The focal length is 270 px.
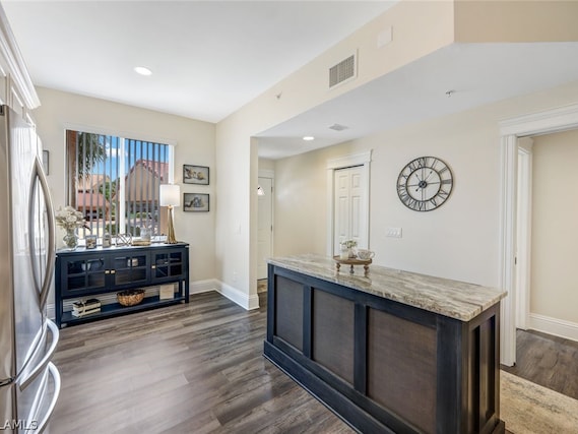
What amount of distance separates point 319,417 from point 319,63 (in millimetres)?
3007

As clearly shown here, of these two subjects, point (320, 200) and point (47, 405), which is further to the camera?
point (320, 200)

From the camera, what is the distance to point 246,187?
156 inches

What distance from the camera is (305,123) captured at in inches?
128

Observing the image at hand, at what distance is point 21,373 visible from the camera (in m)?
1.30

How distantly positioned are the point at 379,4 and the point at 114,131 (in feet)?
12.2

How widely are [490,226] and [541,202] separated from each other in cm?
121

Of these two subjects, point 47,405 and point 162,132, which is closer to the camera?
point 47,405

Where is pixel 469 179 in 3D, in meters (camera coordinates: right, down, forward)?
(1.89, -0.39, 2.86)

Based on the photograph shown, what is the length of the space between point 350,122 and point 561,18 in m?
1.82

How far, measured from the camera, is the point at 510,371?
2.50 metres

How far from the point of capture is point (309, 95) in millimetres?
2811

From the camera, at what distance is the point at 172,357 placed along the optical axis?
8.76 feet

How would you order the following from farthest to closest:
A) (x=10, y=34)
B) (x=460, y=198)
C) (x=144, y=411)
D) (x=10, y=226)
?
(x=460, y=198) → (x=144, y=411) → (x=10, y=34) → (x=10, y=226)

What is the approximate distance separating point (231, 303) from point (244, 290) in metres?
0.35

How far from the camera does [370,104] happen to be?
2.69 m

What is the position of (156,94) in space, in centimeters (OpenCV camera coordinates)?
(-175, -163, 366)

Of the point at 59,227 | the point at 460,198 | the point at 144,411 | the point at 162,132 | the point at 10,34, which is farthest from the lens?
the point at 162,132

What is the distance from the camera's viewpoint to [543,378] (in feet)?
7.76

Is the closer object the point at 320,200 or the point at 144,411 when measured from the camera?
the point at 144,411

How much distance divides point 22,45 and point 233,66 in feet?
6.43

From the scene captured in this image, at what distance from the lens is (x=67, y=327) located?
10.7 feet

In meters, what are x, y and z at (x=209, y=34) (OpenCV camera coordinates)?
(-0.70, -1.61, 2.42)
